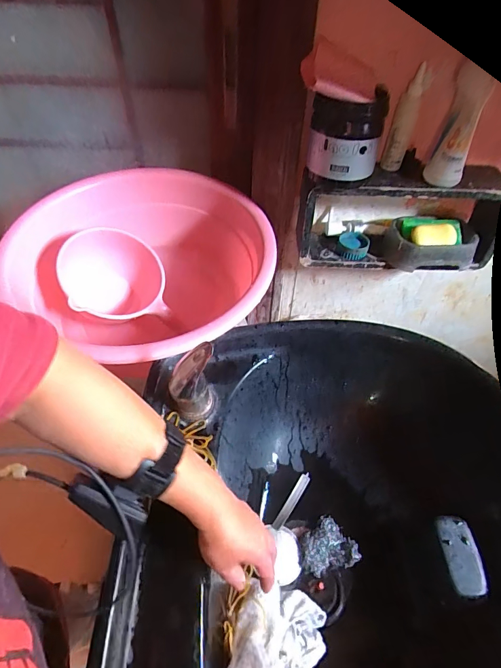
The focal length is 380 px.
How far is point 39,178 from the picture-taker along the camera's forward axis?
0.886 meters

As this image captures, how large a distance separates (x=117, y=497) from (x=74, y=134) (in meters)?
0.746

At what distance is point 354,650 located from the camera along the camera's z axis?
19.57 inches

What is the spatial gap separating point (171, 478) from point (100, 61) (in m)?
0.992

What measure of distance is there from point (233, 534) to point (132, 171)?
69.8cm

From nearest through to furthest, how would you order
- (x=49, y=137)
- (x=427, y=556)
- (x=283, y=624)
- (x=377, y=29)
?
(x=283, y=624) < (x=427, y=556) < (x=377, y=29) < (x=49, y=137)

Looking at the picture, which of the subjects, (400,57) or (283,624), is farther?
(400,57)

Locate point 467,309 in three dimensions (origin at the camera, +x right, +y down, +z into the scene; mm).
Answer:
(563, -64, 998)

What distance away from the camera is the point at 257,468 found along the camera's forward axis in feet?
1.967

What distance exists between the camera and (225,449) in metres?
0.520

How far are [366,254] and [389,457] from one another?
1.232 feet

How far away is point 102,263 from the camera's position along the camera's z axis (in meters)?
0.759

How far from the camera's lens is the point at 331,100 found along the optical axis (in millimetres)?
539

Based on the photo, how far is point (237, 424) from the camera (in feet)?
1.855

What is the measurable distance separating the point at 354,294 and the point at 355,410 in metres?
0.398

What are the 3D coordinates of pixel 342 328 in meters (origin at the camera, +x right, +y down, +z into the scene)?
(0.139, -0.008, 0.583)

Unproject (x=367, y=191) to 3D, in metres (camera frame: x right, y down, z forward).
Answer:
(0.193, -0.235, 0.635)

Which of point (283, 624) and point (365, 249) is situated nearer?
point (283, 624)

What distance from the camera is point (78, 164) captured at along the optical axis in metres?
0.829

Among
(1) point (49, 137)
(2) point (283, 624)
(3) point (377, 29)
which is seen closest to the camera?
(2) point (283, 624)

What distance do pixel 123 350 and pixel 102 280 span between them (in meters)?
0.312

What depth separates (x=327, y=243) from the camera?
78.0 centimetres
